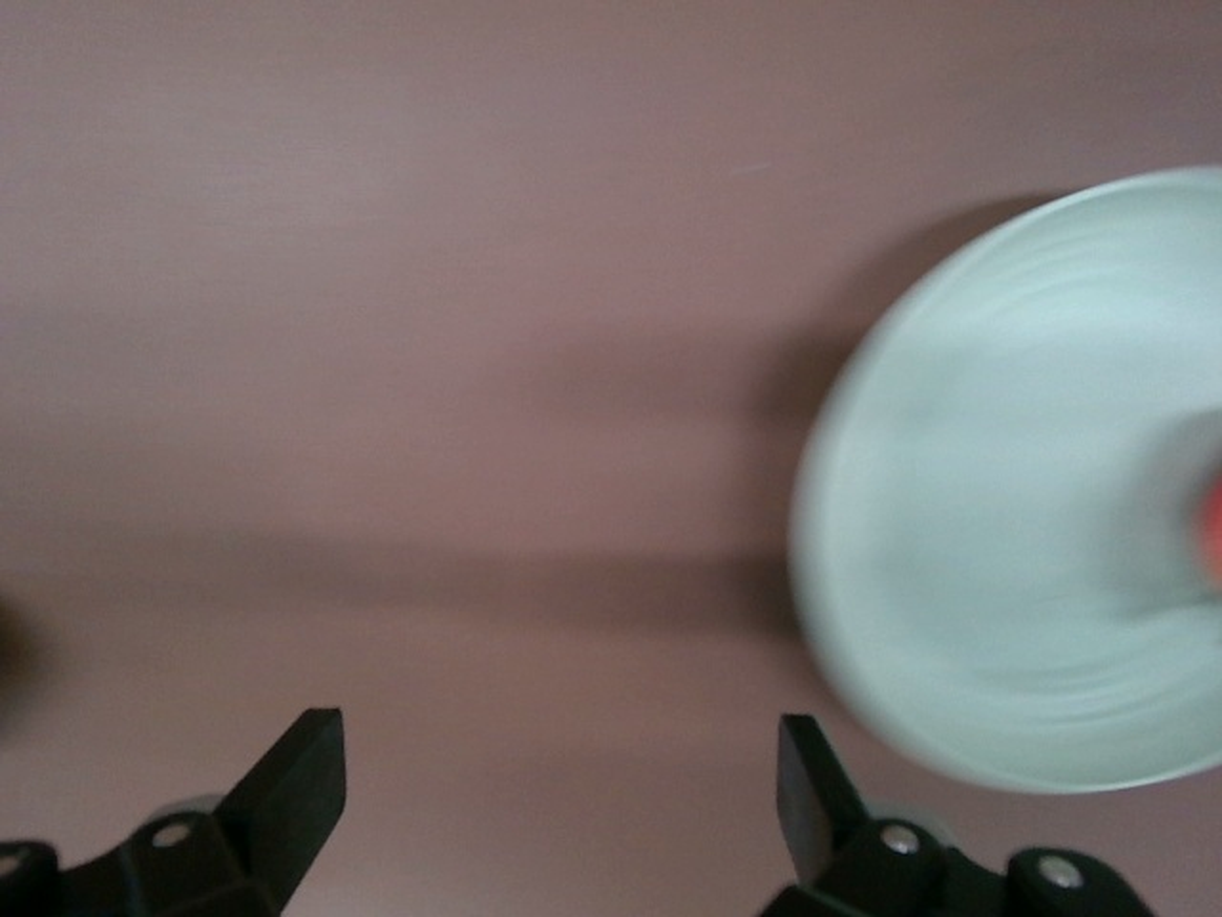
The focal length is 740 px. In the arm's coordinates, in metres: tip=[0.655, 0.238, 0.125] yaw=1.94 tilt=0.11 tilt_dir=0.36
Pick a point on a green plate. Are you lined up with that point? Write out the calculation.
Green plate: pixel (1011, 478)
Spot straight below the gripper: (584, 544)
Gap right in the image ≈ 0.160 m
Gap up in the image ≈ 0.024 m
Image right, in the arm's axes = (cos(yaw), sin(yaw)) = (cos(1.94), sin(1.94)) = (-0.361, 0.933)
Image up, in the arm's axes = (-sin(yaw), cos(yaw)) = (-0.933, -0.361)
Move = gap right · image right + gap up · image up = 0.160 · (-0.361, 0.933) + 0.024 · (-0.933, -0.361) = (-0.080, 0.141) m
Target = tip + move = (0.655, 0.238) + (-0.080, 0.141) = (0.575, 0.379) m
Distance to move = √((-0.080)² + 0.141²) = 0.162 m
Lined up (within 0.02 m)? 0.162 ≥ 0.02, so no
